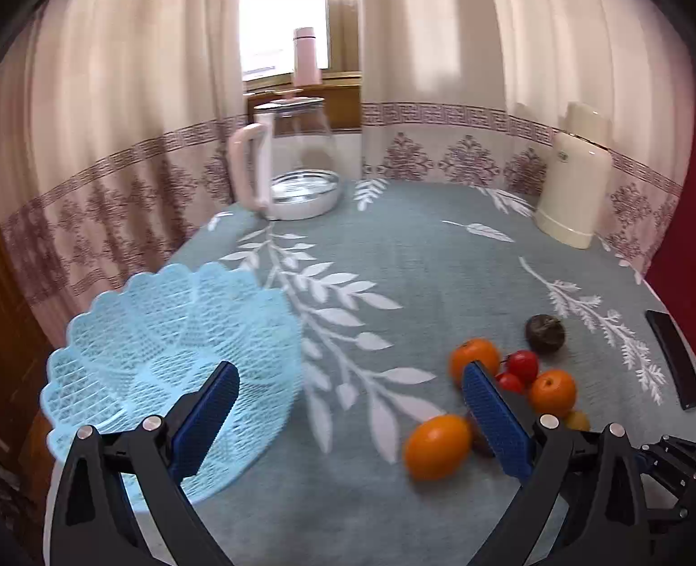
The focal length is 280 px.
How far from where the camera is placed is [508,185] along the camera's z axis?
1.811 ft

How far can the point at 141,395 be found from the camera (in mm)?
170

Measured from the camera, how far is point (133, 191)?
0.58m

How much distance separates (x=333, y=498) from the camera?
12.9cm

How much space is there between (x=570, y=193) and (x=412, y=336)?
37.2 cm

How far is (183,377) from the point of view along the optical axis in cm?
19.3

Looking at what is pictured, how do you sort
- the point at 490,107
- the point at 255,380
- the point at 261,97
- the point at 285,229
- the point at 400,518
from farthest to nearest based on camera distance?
the point at 261,97
the point at 490,107
the point at 285,229
the point at 255,380
the point at 400,518

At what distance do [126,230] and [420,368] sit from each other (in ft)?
2.65

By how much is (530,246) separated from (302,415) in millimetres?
376

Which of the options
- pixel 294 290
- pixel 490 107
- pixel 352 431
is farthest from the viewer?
pixel 490 107

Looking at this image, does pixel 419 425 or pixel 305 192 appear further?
pixel 305 192

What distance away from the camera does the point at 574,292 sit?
0.26 m

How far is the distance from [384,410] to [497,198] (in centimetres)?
48.0

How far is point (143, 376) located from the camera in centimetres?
18.6

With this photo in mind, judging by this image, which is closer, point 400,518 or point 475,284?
point 400,518

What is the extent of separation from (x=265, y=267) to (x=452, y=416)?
25.5cm

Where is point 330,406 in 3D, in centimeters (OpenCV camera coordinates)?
(-1.3, 8.8, 18.5)

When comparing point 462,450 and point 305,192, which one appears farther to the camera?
point 305,192

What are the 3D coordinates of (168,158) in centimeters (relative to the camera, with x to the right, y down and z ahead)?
(-44.4, -30.9, 53.0)

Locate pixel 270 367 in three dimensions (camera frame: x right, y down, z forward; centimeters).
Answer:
(-5.7, 6.1, 19.2)

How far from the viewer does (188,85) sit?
429 mm

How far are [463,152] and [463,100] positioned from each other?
124 mm

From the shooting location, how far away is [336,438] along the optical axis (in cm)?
16.4
